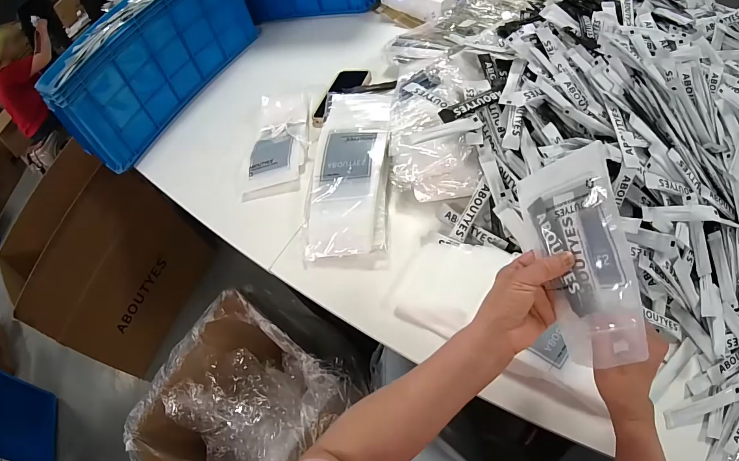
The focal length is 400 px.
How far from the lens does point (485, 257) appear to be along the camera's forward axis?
51.7 centimetres

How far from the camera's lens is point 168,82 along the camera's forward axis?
93.9 cm

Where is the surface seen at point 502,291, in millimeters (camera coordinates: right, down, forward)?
(117, 55, 338)

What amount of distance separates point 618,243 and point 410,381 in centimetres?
21.8

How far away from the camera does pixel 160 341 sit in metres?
1.445

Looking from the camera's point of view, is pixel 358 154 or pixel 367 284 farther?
pixel 358 154

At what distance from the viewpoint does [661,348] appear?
27.4 centimetres

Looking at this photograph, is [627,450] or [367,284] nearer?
[627,450]

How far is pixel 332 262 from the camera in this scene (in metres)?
0.603

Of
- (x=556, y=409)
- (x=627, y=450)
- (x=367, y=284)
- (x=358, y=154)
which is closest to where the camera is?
(x=627, y=450)

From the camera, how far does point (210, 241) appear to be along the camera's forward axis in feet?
4.781

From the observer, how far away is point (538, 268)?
33.9 centimetres

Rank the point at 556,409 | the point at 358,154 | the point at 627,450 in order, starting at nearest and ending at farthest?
the point at 627,450
the point at 556,409
the point at 358,154

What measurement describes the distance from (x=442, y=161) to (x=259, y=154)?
37.5 centimetres

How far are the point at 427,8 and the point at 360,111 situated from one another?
0.412 m

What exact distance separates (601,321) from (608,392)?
71 millimetres

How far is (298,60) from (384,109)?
38.9 centimetres

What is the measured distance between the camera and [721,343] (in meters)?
0.348

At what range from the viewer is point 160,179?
906mm

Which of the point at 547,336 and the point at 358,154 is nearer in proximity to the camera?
the point at 547,336

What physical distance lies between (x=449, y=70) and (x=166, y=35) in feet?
2.521

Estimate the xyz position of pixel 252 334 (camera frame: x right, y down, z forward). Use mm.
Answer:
(-297, 250, 934)

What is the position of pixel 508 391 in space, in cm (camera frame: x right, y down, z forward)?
(16.6, 20.1, 44.2)
